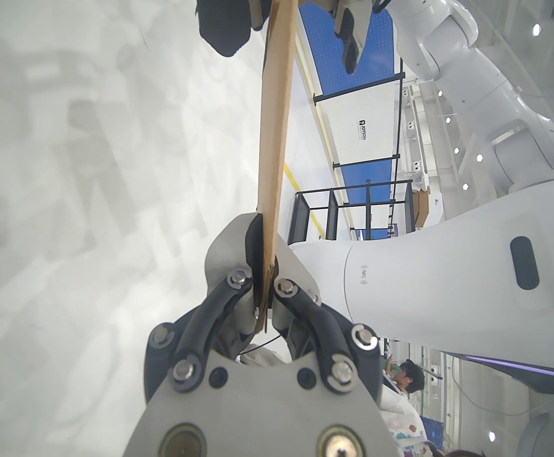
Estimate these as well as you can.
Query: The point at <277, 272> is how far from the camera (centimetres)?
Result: 10.2 cm
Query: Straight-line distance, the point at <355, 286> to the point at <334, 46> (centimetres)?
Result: 305.9 cm
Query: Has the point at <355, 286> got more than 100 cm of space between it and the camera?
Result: No
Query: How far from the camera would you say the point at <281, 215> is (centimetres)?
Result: 194.4 cm
